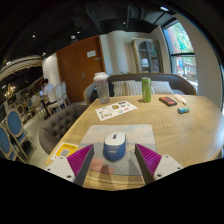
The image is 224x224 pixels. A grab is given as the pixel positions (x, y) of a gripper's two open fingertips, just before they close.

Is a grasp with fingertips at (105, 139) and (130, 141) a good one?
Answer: Yes

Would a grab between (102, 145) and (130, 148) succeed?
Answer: Yes

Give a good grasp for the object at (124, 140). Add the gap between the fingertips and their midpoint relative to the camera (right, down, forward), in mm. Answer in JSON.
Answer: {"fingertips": [[103, 145], [129, 148]], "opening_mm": 82, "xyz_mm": [11, 106, 248]}

